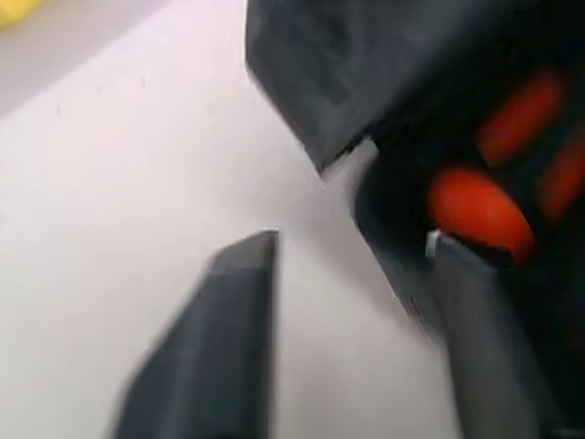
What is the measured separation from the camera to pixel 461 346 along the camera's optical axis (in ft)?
0.276

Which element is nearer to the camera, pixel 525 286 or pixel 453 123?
pixel 525 286

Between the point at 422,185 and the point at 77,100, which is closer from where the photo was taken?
the point at 422,185

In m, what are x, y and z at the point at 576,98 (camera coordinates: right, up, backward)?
(0.062, 0.026, -0.139)

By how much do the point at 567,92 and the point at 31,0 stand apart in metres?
0.367

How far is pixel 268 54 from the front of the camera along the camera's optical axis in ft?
0.356

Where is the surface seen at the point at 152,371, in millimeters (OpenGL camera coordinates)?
(-15, -16, -68)

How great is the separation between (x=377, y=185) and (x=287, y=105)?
3.2 cm

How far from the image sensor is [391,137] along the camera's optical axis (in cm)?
12.5

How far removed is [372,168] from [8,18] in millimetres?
341

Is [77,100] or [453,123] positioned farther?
[77,100]

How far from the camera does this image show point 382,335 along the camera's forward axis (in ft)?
0.434

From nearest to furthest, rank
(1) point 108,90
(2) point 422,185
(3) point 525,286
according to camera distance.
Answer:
1. (3) point 525,286
2. (2) point 422,185
3. (1) point 108,90

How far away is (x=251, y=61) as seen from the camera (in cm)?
11.5

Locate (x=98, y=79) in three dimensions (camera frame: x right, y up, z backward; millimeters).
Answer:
(-87, 63, -291)

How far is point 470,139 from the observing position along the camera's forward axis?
0.460ft

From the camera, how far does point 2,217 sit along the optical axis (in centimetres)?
22.1

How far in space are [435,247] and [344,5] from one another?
0.045m

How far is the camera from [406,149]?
0.124m

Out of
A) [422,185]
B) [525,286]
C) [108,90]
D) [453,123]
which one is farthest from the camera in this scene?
[108,90]

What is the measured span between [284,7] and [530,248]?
57mm

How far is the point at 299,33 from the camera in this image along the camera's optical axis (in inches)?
4.17

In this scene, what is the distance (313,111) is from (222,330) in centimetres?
6.3
